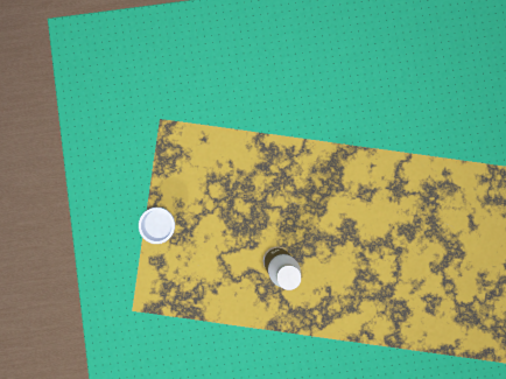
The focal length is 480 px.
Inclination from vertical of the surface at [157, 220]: 90 deg
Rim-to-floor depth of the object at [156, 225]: 2.7 cm
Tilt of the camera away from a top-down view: 4 deg
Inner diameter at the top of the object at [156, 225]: 4.6 cm
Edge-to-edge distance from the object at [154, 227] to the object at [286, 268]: 14.0 cm
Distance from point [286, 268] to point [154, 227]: 22.1 cm
